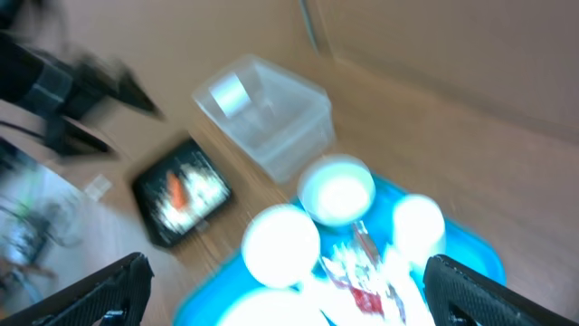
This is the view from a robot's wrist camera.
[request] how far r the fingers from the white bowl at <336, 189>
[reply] 42.8 cm
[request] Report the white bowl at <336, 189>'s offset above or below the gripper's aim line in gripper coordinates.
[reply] down by 18.6 cm
